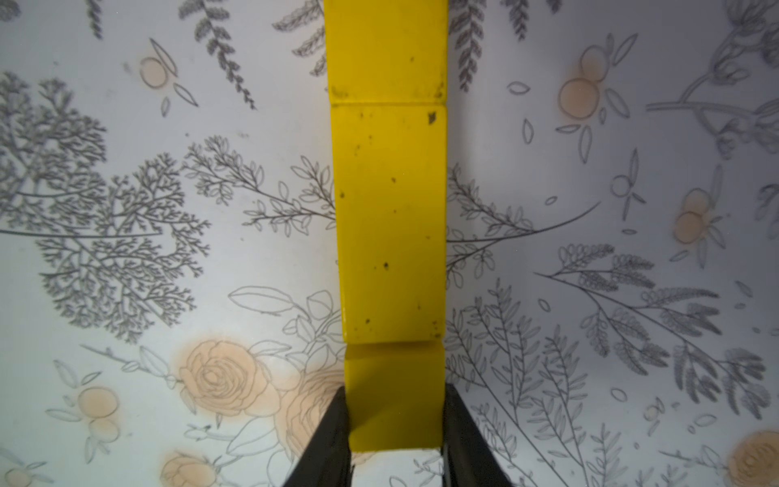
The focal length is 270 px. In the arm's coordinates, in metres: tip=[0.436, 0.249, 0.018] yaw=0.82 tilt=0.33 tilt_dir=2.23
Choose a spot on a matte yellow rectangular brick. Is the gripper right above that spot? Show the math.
Matte yellow rectangular brick: pixel (394, 371)
Going straight down, the gripper lands at: (394, 401)
Offset right in the picture ~ -0.001 m
Offset up in the picture ~ 0.018 m
Picture right, in the arm's axes = (cos(yaw), sin(yaw)) = (cos(0.82), sin(0.82)) = (0.682, 0.731)
Picture up, in the arm's axes = (-sin(yaw), cos(yaw)) = (-0.731, 0.682)
Move = offset right * picture right + offset up * picture up = -0.001 * (0.682, 0.731) + 0.018 * (-0.731, 0.682) = (-0.014, 0.012) m
Goal = tip + move = (0.436, 0.249) + (-0.014, 0.012) = (0.422, 0.261) m
Length of the move = sqrt((-0.014)**2 + 0.012**2) = 0.018 m
Lined up (within 0.02 m)? 0.018 < 0.02, so yes
